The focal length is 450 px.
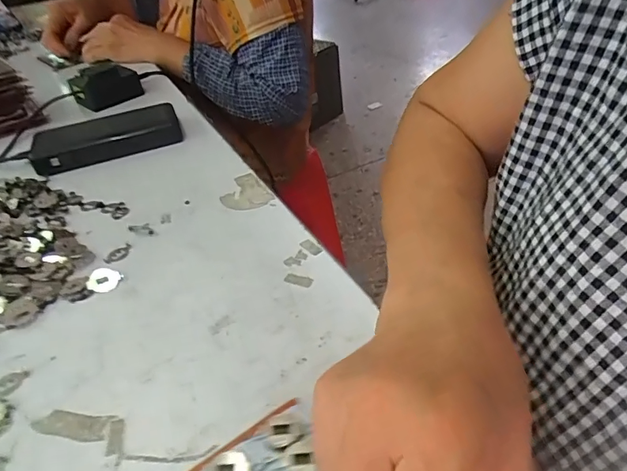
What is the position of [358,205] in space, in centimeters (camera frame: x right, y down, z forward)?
(16.7, -11.2, 165.8)

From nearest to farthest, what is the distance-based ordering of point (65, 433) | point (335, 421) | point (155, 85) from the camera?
1. point (335, 421)
2. point (65, 433)
3. point (155, 85)

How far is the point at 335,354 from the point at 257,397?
4.9cm

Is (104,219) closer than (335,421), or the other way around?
(335,421)

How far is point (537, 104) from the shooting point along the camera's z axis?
0.234 meters

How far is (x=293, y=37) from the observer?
0.682m

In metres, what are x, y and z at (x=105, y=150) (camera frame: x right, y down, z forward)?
(-0.220, -0.090, 0.475)

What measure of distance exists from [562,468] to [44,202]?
437 mm

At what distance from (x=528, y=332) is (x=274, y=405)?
0.135m

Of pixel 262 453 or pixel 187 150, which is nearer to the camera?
pixel 262 453

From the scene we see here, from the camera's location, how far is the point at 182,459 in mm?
218

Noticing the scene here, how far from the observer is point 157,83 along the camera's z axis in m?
0.655

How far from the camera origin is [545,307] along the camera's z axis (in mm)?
212

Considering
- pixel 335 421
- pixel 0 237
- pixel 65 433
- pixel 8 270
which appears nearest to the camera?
pixel 335 421

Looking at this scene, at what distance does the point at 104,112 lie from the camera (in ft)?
1.982

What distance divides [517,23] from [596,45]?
0.056 m

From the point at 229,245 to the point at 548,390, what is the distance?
9.13 inches

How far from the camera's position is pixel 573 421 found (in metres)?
0.203

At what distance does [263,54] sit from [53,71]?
389 mm

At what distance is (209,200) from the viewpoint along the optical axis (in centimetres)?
39.7

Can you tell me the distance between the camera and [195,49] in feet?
2.351

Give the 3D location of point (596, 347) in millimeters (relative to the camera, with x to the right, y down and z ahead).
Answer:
(121, 48, 190)

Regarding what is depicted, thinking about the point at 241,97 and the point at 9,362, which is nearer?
the point at 9,362
